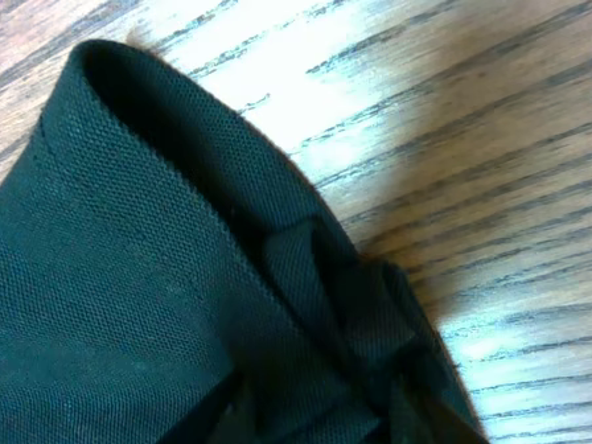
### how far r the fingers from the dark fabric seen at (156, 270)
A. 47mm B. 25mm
A. 47mm

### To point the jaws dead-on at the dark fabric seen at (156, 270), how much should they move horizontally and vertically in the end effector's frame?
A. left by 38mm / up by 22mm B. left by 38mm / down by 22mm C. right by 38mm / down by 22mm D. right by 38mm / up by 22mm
A. left by 38mm / up by 22mm

